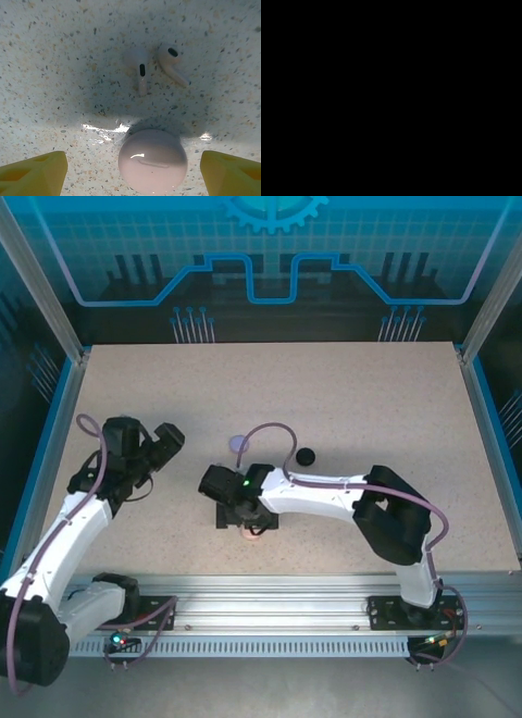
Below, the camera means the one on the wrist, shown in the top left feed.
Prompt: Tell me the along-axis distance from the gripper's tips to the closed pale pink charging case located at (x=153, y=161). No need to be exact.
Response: 0.01 m along the approach axis.

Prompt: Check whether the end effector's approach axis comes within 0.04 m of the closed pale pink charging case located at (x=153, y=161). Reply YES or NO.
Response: YES.

